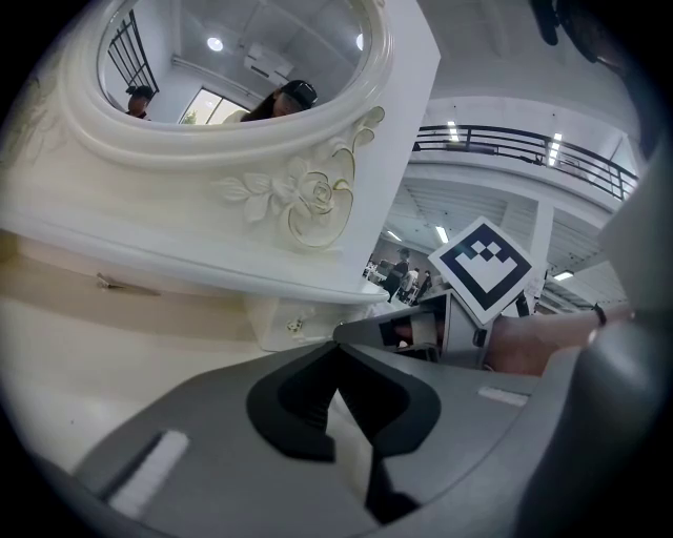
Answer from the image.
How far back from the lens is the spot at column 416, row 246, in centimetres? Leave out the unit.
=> 465.1
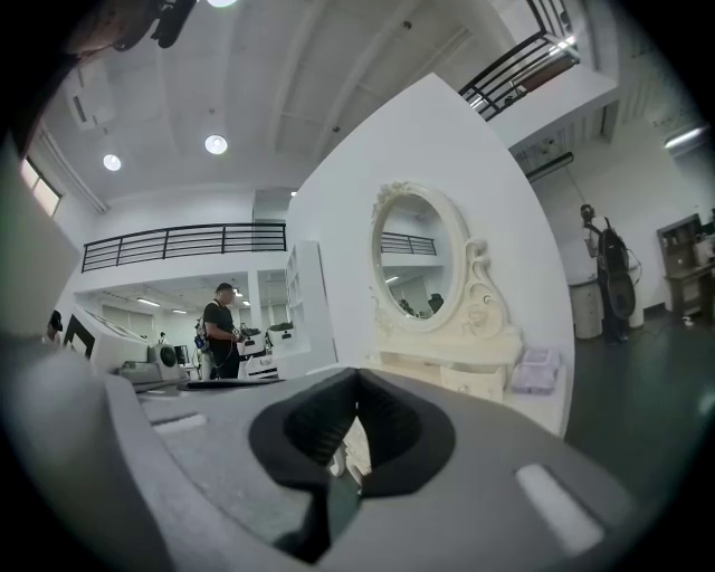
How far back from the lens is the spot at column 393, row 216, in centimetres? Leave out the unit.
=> 81.4
